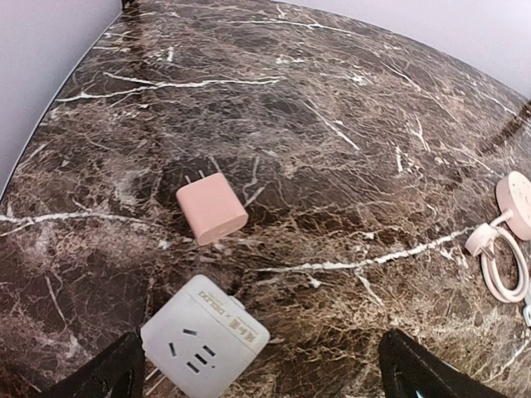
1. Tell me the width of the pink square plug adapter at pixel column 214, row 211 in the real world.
That'd be about 41 millimetres.
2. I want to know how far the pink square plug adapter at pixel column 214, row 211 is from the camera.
I'd say 208 millimetres.
